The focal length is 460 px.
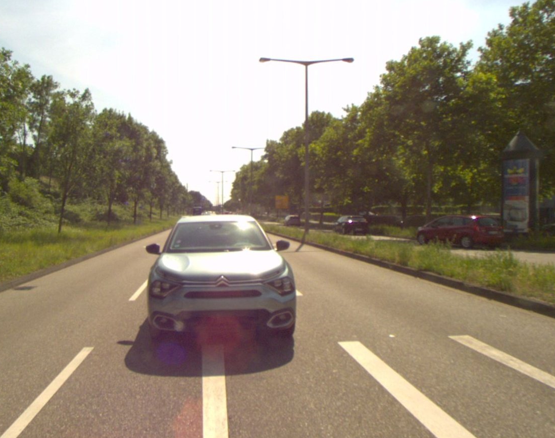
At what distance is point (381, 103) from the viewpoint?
106ft

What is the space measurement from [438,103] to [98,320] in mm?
26594

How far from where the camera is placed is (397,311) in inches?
309

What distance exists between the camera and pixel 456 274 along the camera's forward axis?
9.97 metres

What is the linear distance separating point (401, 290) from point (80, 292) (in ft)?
22.4

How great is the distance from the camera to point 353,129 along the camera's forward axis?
4417cm

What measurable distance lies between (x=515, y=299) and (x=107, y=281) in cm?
862

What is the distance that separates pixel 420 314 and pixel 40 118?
40.6m

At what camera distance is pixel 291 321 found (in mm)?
5124

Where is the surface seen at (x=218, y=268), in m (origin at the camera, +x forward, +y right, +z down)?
(5.43, -0.76, 0.59)

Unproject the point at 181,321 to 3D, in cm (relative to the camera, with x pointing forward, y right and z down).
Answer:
(474, -105, 108)

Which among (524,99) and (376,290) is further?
(524,99)

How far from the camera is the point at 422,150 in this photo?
34.8 m

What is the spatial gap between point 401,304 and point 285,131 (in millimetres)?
69626

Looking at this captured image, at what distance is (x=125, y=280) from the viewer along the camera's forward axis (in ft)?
37.5

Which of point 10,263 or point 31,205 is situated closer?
point 10,263

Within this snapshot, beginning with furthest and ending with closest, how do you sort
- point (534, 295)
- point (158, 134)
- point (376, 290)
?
point (158, 134) → point (376, 290) → point (534, 295)

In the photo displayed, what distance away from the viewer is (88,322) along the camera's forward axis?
6962mm

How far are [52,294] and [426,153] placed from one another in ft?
102

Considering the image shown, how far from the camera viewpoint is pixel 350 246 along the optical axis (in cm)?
1664

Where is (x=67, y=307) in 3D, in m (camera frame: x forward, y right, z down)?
(8.17, -4.03, 1.68)

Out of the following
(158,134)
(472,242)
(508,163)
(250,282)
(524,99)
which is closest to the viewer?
(250,282)

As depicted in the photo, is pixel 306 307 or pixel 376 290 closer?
pixel 306 307
